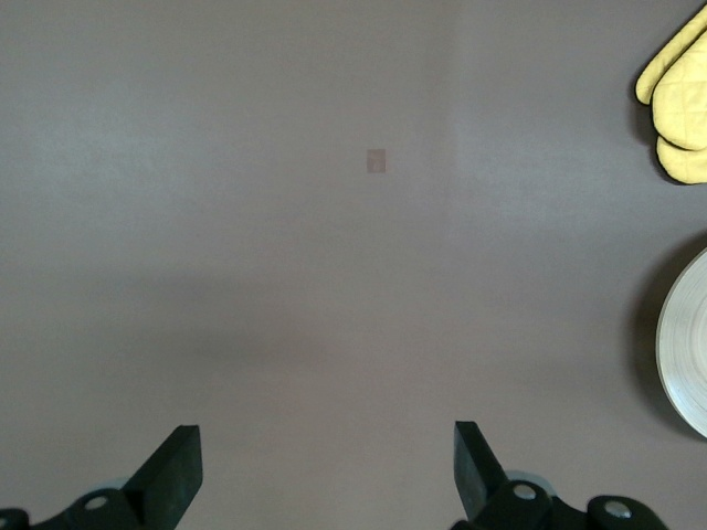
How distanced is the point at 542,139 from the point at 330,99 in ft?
0.885

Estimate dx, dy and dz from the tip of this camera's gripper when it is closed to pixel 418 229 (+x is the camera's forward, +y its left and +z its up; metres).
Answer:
(0.385, -0.089, 0.114)

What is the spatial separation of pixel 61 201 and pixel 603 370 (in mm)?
750

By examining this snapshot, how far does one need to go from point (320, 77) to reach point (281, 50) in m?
0.059

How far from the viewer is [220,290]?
564 millimetres

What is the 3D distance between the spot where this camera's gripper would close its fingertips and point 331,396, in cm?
43.0

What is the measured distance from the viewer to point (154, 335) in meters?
0.574

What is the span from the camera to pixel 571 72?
522mm

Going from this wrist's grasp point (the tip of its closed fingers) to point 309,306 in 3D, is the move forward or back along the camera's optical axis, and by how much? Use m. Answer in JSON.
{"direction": "forward", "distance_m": 0.400}

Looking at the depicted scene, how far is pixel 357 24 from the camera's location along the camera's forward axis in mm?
521

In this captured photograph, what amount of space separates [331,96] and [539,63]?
25.9cm

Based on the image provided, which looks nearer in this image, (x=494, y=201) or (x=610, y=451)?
(x=494, y=201)

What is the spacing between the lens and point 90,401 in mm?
587

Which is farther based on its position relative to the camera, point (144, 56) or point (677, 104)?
point (144, 56)

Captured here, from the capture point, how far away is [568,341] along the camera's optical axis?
1.849 ft

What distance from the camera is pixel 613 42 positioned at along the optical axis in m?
0.517

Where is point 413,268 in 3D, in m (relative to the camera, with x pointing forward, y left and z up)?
(0.555, -0.073, 0.001)

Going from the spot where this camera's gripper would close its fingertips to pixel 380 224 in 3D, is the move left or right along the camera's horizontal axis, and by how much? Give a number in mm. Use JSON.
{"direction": "right", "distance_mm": 40}

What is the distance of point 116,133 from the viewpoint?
0.542 metres

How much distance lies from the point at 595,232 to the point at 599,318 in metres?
0.114

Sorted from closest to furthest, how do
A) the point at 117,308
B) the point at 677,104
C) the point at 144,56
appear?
the point at 677,104 < the point at 144,56 < the point at 117,308

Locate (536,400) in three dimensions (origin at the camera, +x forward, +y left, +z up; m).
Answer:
(0.574, -0.242, -0.176)

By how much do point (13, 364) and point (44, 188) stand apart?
0.812 feet

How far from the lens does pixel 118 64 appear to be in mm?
532

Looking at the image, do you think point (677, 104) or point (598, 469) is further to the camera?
point (598, 469)

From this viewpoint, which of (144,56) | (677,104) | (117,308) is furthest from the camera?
(117,308)

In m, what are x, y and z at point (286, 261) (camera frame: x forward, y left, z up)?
(0.557, 0.091, 0.011)
